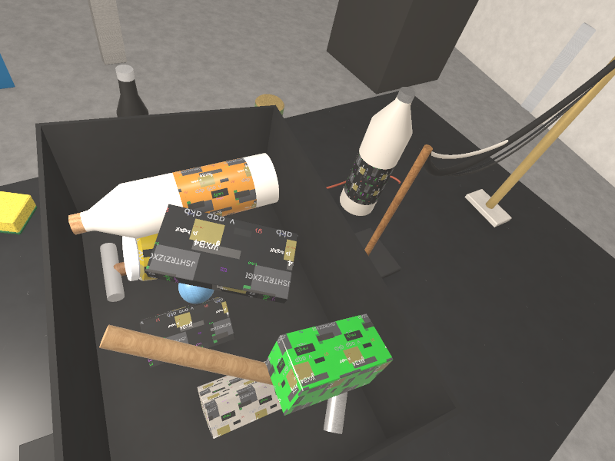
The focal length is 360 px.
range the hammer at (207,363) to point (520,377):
619 mm
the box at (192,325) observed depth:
546 mm
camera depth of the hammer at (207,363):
434 mm
